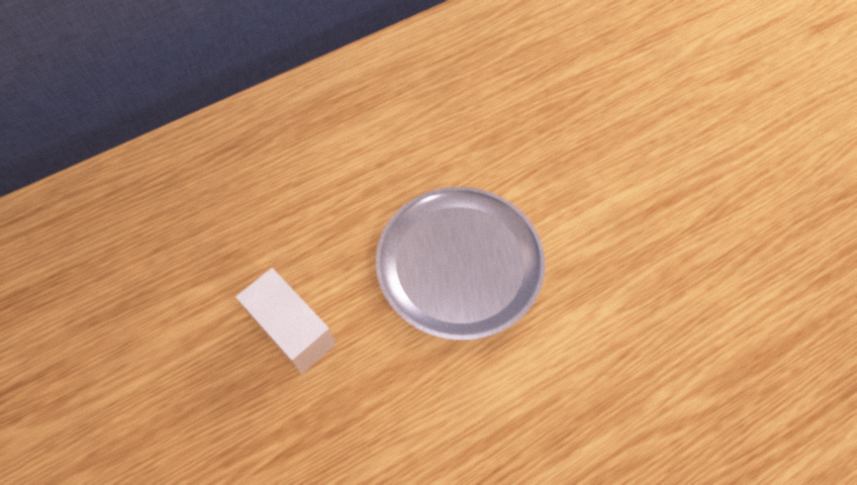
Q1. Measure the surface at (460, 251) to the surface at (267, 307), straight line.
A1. 9.2 inches

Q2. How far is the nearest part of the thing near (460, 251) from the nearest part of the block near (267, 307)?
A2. 2.9 inches

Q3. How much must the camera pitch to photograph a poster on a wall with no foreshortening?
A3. 63 degrees

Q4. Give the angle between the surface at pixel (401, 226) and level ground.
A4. 28 degrees

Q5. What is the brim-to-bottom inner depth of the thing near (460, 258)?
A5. 0.4 inches

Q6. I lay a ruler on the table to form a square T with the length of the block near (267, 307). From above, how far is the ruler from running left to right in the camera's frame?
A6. 44 degrees

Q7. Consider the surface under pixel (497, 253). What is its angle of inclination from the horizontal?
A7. 0 degrees

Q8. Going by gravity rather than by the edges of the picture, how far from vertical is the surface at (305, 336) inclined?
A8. 90 degrees

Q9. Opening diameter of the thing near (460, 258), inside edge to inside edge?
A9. 7.4 inches

